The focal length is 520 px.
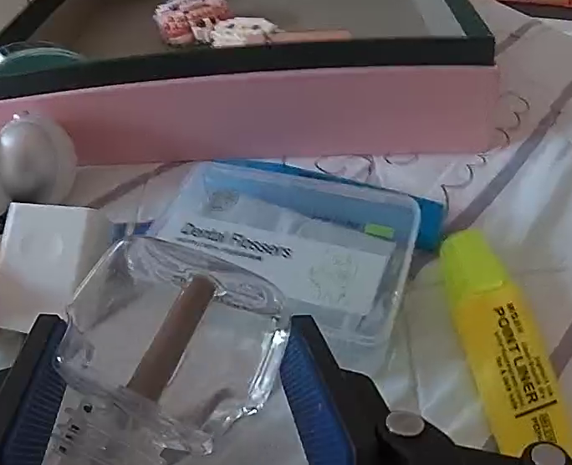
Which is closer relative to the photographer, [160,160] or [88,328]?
[88,328]

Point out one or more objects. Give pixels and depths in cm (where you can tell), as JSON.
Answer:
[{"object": "white cube", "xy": [47, 262], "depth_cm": 16.7}, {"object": "yellow highlighter", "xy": [506, 345], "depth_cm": 14.9}, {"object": "grey ball", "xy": [35, 153], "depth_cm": 21.4}, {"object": "clear glass ashtray", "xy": [171, 364]}]

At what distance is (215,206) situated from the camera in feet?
0.59

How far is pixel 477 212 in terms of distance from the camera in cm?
20.7

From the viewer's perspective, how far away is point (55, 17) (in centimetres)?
33.0

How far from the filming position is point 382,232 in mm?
169

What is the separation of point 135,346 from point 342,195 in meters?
0.10

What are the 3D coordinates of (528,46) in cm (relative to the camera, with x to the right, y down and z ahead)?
(16.8, -11.7, 30.2)

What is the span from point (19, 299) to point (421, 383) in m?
0.14

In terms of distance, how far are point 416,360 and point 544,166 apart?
0.400 feet

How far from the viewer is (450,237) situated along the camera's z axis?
0.18 metres

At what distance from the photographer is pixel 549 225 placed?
0.648 feet

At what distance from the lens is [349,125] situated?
0.23m

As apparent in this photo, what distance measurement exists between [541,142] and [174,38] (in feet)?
0.77

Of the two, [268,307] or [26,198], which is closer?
[268,307]

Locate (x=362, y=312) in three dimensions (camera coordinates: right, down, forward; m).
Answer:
(0.022, 0.023, 0.147)

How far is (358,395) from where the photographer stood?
90 mm
